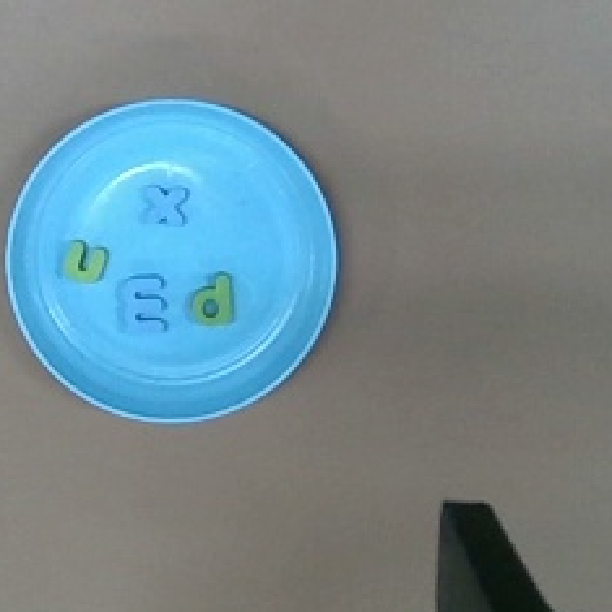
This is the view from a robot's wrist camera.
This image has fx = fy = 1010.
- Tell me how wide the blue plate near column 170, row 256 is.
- ~7.8 in
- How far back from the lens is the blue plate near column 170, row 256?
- ~24.8 in
